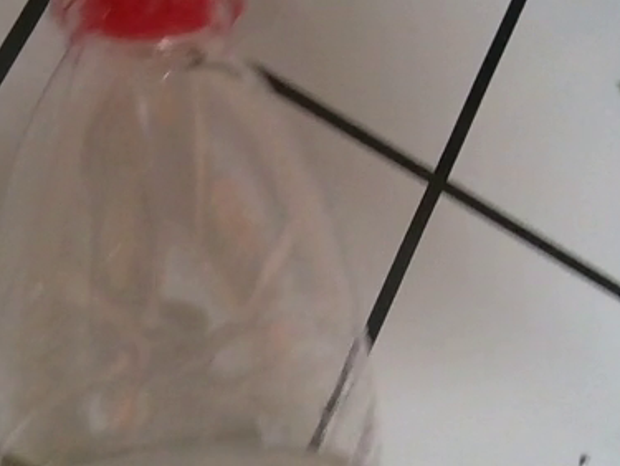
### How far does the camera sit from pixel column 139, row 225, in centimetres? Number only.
13.4

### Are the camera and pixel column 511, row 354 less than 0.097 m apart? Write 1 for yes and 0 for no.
0

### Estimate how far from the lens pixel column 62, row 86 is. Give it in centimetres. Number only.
13.5

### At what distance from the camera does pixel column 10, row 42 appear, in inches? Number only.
5.2

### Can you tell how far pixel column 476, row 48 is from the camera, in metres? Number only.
0.171

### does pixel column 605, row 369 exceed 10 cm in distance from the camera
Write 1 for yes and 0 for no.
1

